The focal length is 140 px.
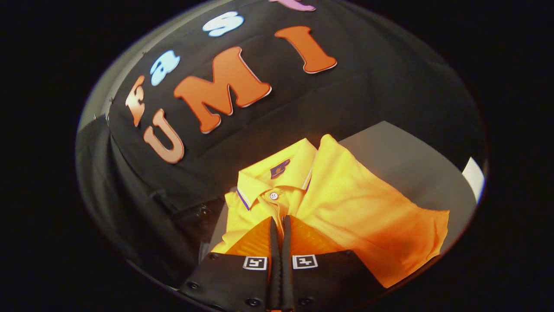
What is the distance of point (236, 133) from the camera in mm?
622

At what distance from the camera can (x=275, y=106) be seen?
560mm

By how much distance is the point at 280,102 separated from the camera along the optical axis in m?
0.55

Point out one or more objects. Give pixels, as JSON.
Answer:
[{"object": "grey worktop", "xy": [402, 160]}, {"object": "yellow polo shirt", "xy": [346, 208]}]

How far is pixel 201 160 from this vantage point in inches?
27.69

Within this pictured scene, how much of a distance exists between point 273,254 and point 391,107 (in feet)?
2.80

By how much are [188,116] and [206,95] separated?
0.16 metres

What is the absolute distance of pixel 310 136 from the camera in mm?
641

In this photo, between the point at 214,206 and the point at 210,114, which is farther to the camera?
the point at 210,114

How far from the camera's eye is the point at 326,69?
463 mm

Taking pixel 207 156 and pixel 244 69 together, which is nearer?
pixel 244 69

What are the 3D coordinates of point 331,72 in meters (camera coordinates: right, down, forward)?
(0.223, -0.442, 0.469)

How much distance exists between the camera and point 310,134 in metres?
0.64

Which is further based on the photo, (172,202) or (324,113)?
(172,202)

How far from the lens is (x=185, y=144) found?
0.64m

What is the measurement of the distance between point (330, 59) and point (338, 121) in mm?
344

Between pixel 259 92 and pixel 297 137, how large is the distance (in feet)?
0.93

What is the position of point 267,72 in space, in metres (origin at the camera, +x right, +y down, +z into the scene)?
(-0.053, -0.419, 0.473)
